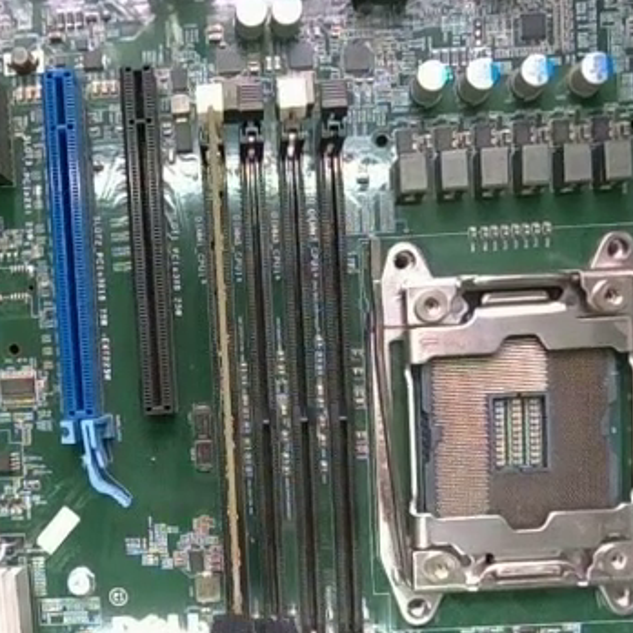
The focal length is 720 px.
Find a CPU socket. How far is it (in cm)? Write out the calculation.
Pixel: (517, 406)
Opposite edges: (510, 277), (526, 585)
Size in pixels = √((526 − 510)² + (585 − 277)²) = 308 px
Real size ≈ 8.3 cm
Depth = focal length × real size ÷ size in pixels = 720 × 8.3 ÷ 308 = 19.4 cm
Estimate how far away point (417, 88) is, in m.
0.184
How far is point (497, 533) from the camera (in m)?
0.191
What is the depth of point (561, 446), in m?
0.191
